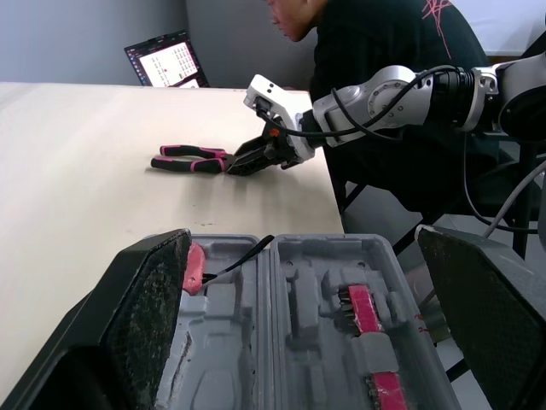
What's the z-distance of the spot at <286, 338> from the camera?
=> 9.7 inches
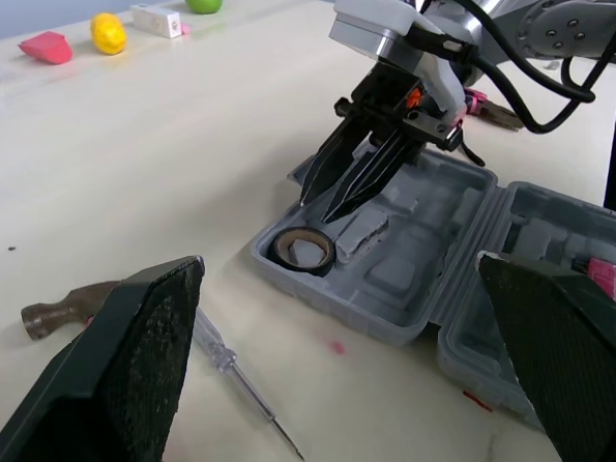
What's the z-distance of the spot at <251, 416> from the camera?
=> 7.6 inches
